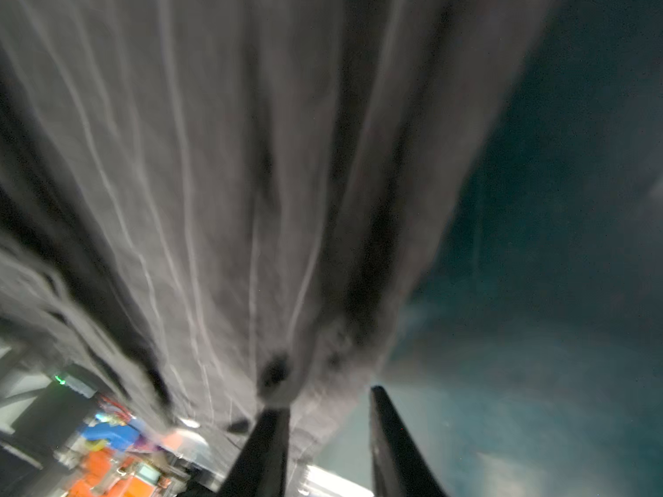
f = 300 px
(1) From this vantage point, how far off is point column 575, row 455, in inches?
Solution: 3.6 in
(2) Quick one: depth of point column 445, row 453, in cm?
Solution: 12.5 cm
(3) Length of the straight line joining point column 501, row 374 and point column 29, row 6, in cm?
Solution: 11.7 cm
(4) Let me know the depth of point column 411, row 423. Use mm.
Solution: 116 mm
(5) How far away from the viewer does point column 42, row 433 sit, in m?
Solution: 0.300 m
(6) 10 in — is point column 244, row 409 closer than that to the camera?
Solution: yes
